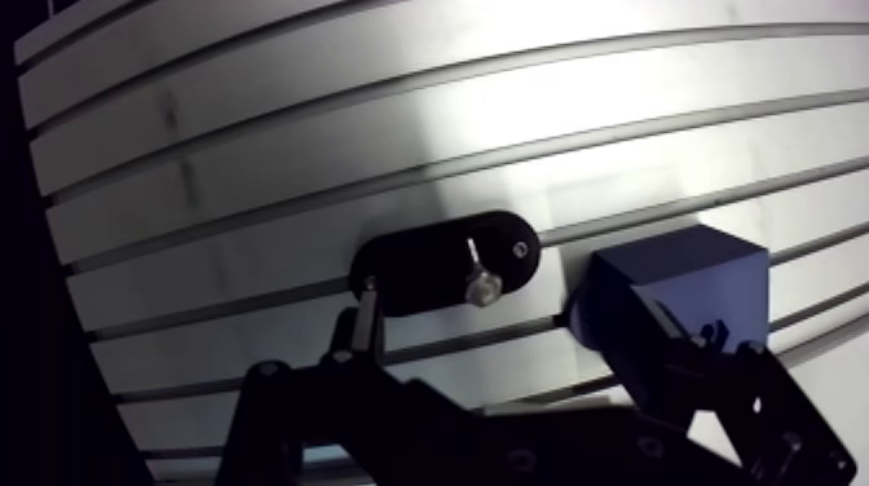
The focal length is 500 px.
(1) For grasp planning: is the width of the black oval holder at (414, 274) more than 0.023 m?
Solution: yes
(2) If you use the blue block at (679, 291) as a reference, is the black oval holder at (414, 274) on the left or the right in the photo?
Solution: left
